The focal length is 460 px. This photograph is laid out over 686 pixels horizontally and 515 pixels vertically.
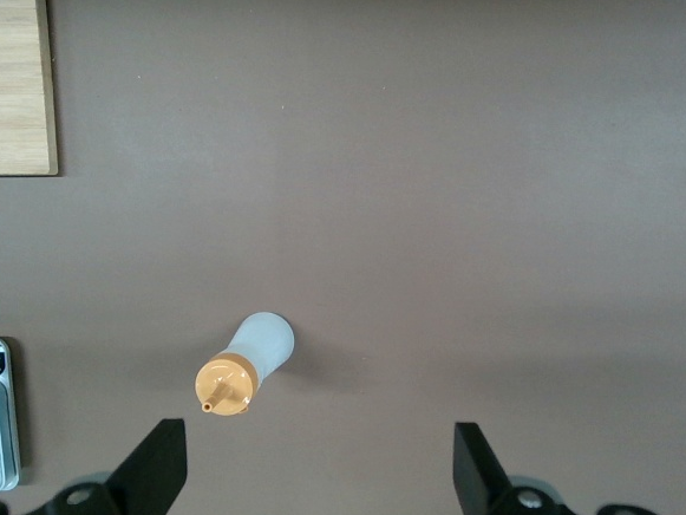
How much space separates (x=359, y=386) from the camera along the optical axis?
560mm

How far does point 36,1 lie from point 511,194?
1.920ft

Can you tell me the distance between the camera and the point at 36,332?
23.10 inches

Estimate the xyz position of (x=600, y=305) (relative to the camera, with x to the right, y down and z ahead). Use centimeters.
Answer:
(30.3, 5.6, 52.7)

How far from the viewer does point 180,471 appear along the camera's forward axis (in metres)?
0.146

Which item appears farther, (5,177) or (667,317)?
(5,177)

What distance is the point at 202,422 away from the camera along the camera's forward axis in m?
0.582

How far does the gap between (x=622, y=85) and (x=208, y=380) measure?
0.534 meters

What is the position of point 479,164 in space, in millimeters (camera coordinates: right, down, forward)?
(157, -106, 521)

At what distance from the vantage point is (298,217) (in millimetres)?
544

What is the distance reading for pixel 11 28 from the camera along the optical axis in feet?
1.750

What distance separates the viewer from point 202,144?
544 mm

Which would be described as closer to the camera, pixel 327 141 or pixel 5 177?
pixel 327 141

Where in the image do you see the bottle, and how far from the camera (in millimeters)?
(253, 353), 441 millimeters

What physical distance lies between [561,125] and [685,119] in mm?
136

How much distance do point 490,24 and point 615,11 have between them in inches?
5.33

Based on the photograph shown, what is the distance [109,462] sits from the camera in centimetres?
59.8

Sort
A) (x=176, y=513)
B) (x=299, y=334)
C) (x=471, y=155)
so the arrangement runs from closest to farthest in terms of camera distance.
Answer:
(x=471, y=155) → (x=299, y=334) → (x=176, y=513)
